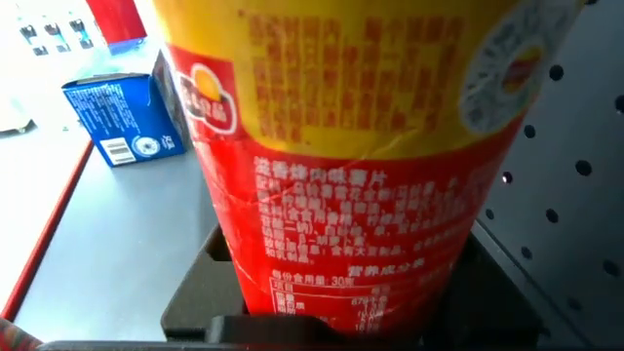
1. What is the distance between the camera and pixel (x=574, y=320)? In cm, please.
Pixel (x=574, y=320) sits about 14.2 centimetres away.
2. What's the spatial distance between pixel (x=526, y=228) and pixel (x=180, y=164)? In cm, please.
About 32.9 centimetres apart.
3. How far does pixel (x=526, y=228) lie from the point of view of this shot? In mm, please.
Roughly 156 millimetres.
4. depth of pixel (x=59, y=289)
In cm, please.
24.9 centimetres from the camera.
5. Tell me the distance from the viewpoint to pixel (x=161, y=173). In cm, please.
The camera is 35.1 centimetres from pixel (x=161, y=173).
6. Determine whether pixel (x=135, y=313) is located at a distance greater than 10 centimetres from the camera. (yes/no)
Yes.
